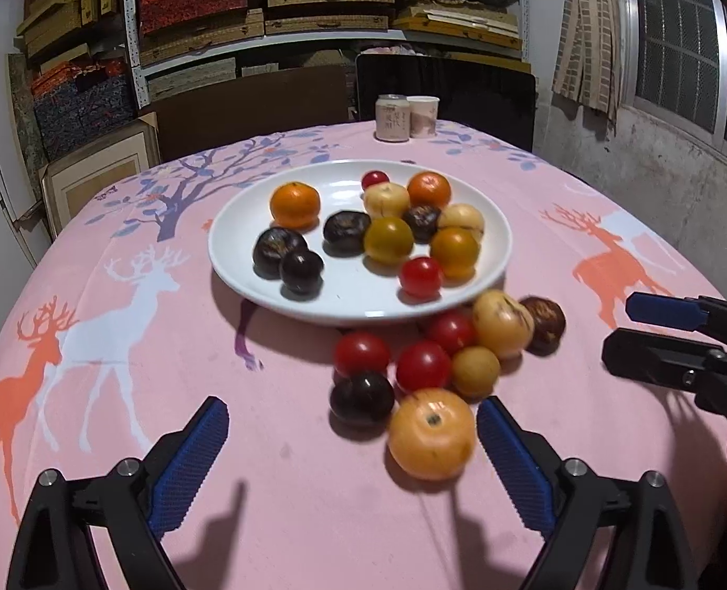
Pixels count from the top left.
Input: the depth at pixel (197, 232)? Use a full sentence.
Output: The camera's distance to pixel (197, 232) comes out to 318 millimetres.
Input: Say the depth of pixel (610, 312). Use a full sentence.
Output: From where the picture was taken, pixel (610, 312) is about 218 millimetres away.
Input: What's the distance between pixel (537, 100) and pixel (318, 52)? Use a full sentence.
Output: Going straight from pixel (537, 100) to pixel (318, 52) covers 1212 millimetres.
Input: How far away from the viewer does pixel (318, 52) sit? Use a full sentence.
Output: Pixel (318, 52) has a depth from the camera of 1140 millimetres.
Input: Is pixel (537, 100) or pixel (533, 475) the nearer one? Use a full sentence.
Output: From the camera's viewpoint, the closer of pixel (537, 100) and pixel (533, 475) is pixel (533, 475).
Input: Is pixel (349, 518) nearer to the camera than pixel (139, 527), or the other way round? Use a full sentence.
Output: Depth-wise, of pixel (139, 527) and pixel (349, 518), the nearer is pixel (139, 527).
